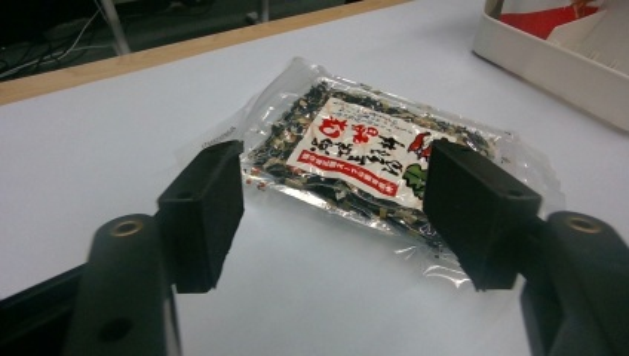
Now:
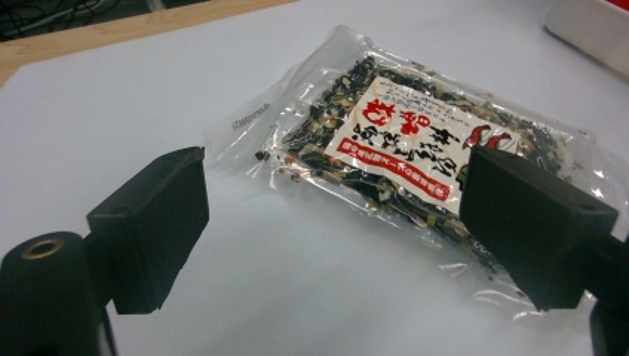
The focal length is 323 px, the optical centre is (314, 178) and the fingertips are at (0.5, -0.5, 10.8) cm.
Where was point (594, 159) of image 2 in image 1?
[518, 153]
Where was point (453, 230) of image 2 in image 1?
[402, 219]
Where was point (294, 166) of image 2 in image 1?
[260, 177]
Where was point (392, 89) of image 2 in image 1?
[344, 107]
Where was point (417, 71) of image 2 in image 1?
[365, 91]
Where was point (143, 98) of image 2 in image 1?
[117, 128]
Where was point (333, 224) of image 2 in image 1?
[297, 225]
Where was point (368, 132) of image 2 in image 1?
[324, 144]
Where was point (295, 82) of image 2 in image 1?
[258, 106]
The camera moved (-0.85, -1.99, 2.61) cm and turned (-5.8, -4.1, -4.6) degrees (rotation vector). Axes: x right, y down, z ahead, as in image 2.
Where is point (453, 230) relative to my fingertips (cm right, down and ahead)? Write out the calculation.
In image 1: (402, 219)
Lens distortion: small
With the camera's turn undone = (402, 219) rotated by (5.8, 4.1, 4.6) degrees = (424, 195)
Disparity in y = 195 - 230 = -35 px
Pixels from centre = 195 - 178 = 17 px
Depth = (focal length × move down - pixels from centre × move ahead) / disparity = (323 × (-1.99) - 17 × 2.61) / (-35) = (-642.77 - 44.37) / (-35) = -687.14 / (-35) = 19.6 cm
Right of the camera = (x - centre x) × depth / focal length = (453 - 314) × 19.6 / 323 = 8.4 cm
Down from the camera = (y - centre y) × depth / focal length = (230 - 178) × 19.6 / 323 = 3.2 cm
From the fingertips = (right, down, depth) - fingertips = (8.4, 3.2, 19.6) - (0.5, -0.5, 10.8) = (7.9, 3.7, 8.8) cm
If I closed now, would that point be between the fingertips? no
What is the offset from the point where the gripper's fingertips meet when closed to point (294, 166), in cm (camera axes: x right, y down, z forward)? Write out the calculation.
In image 1: (260, 177)
Lens distortion: small
With the camera's turn undone = (260, 177) rotated by (5.8, 4.1, 4.6) degrees = (285, 141)
Disparity in y = 141 - 166 = -25 px
Pixels from centre = 141 - 178 = -37 px
Depth = (focal length × move down - pixels from centre × move ahead) / disparity = (323 × (-1.99) - (-37) × 2.61) / (-25) = (-642.77 - (-96.57)) / (-25) = -546.2 / (-25) = 21.8 cm
Right of the camera = (x - centre x) × depth / focal length = (294 - 314) × 21.8 / 323 = -1.3 cm
Down from the camera = (y - centre y) × depth / focal length = (166 - 178) × 21.8 / 323 = -0.8 cm
From the fingertips = (right, down, depth) - fingertips = (-1.3, -0.8, 21.8) - (0.5, -0.5, 10.8) = (-1.8, -0.3, 11.0) cm
If I closed now, would that point be between the fingertips? no
